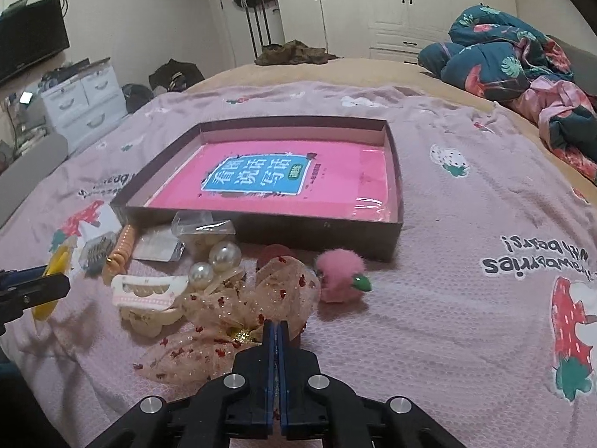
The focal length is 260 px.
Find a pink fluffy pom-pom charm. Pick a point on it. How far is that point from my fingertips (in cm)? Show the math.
Where the fingertips would meet: pixel (277, 336), depth ~ 12.9 cm
Pink fluffy pom-pom charm: pixel (340, 269), depth ~ 16.5 cm
Forward = object depth - fingertip depth = 16.5 - 12.9 = 3.6 cm
Right of the fingertips ~ 4.1 cm
Down from the fingertips ~ -3.3 cm
Straight-line distance = sqrt(forward**2 + right**2 + down**2) = sqrt(3.6**2 + 4.1**2 + (-3.3)**2) = 6.4 cm
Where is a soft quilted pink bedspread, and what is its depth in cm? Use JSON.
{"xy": [457, 327], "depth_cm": 14.7}
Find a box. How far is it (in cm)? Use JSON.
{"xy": [311, 183], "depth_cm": 28.2}
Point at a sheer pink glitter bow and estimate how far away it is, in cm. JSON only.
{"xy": [228, 317], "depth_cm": 13.8}
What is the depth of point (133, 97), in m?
1.36
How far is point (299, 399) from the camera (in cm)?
7.5
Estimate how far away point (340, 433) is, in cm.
5.6
